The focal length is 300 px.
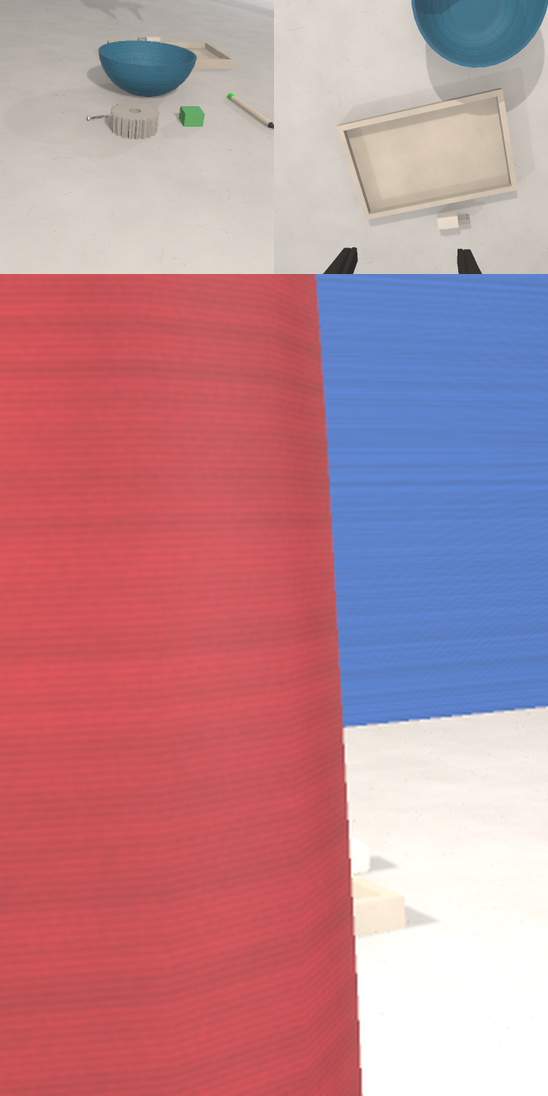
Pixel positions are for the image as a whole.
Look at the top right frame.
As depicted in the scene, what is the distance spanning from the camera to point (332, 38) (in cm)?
34.8

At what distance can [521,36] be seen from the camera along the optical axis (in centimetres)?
30.2

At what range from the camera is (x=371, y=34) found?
34.4 cm

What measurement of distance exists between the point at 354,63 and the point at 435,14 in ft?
0.352

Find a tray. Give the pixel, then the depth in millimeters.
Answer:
(431, 154), 369 millimeters

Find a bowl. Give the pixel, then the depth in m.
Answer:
[479, 8], 0.327 m

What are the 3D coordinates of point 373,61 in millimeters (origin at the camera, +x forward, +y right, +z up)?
(351, -43, 86)

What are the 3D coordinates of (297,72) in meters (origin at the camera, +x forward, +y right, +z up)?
(0.359, -0.133, 0.075)

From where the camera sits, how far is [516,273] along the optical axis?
40.5cm

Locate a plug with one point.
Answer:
(452,220)

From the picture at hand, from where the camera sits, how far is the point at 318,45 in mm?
350

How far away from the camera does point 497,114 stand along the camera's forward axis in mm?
352

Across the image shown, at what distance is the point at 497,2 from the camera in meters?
0.324

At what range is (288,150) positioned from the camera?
1.255 ft
